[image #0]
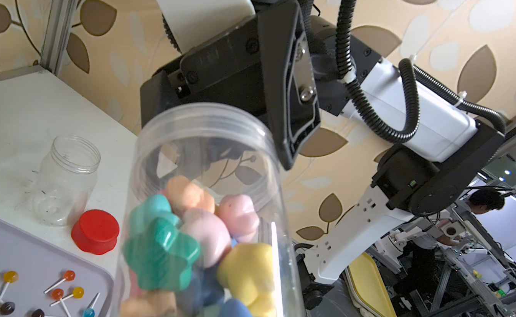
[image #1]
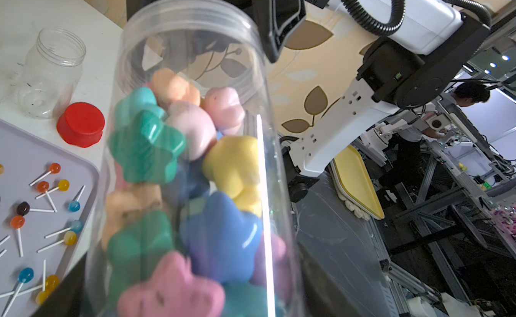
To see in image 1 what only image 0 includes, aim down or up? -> up
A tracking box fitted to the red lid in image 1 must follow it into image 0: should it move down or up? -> down
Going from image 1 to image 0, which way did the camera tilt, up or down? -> up
